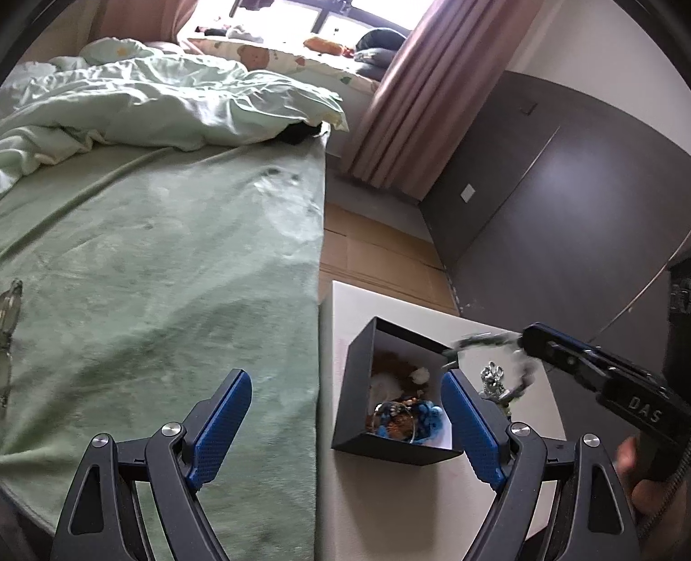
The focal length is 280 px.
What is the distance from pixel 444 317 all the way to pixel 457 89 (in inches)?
58.23

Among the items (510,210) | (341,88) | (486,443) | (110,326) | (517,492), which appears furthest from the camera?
(341,88)

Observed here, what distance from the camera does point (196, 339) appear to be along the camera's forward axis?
22.2cm

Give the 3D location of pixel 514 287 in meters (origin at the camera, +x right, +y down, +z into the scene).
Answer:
(0.649, 0.019, 0.926)

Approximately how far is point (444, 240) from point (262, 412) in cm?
144.3

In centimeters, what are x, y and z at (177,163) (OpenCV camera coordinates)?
(-29.2, -21.0, 39.3)

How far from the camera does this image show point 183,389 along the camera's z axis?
7.44 inches

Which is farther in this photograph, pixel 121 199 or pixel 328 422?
pixel 121 199

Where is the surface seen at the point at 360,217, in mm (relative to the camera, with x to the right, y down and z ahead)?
(80, -327, 1419)

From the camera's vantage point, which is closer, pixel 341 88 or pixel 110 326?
pixel 110 326

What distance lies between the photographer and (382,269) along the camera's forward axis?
46.54 inches

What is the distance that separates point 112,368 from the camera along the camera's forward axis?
0.164 m

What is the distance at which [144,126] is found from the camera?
0.365 meters

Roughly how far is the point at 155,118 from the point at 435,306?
3.823ft

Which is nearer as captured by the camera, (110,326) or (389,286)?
(110,326)

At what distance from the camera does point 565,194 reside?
29.74 inches

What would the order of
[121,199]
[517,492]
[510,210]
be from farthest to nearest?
[510,210]
[121,199]
[517,492]

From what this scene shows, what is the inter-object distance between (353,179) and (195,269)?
1585mm

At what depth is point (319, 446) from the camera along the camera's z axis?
21.4cm

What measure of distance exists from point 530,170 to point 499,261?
17.37 inches

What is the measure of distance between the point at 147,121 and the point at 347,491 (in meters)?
0.639

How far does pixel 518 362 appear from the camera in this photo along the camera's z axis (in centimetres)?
40.4

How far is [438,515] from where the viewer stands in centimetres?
18.7
